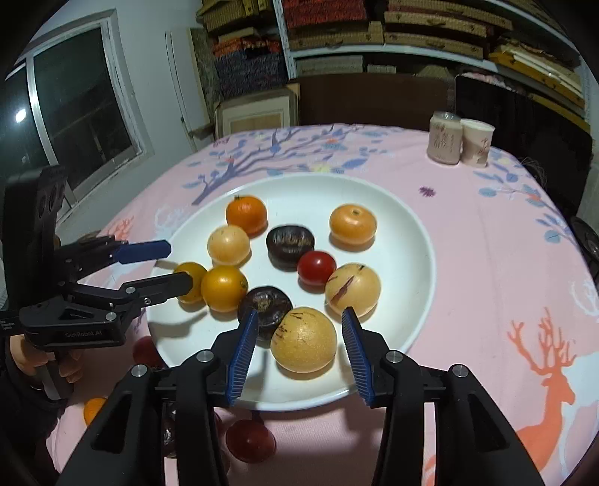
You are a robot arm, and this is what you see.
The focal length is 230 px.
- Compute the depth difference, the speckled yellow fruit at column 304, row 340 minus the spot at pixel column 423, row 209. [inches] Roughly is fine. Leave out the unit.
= -5
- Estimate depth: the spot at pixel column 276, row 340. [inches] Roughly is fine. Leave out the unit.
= 5
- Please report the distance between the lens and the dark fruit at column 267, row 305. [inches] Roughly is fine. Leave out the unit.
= 6
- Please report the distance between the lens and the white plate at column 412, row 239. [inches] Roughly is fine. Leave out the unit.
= 7
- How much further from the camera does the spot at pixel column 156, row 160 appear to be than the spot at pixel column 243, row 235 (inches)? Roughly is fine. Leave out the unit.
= 37
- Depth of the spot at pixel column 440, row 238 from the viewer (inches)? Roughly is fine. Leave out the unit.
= 9
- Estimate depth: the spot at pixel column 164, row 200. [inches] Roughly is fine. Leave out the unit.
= 15
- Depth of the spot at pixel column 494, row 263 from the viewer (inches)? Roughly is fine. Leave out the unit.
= 7
